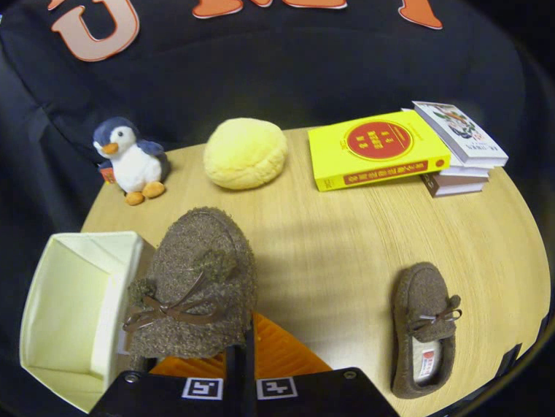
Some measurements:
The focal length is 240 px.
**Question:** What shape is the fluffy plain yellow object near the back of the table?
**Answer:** It is rounded, like a slightly flattened ball.

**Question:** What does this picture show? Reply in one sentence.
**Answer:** A gripper holds a brown fuzzy shoe over a wooden table with a matching shoe, a toy penguin, a soft yellow plush object, some books and an open cream box.

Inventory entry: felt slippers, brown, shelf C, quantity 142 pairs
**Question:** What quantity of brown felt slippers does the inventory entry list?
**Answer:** 142 pairs

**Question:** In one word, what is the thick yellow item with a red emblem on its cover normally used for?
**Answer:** Reading

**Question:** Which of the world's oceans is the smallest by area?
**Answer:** The Arctic Ocean

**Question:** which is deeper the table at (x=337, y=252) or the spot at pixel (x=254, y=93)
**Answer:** That's the spot at pixel (x=254, y=93).

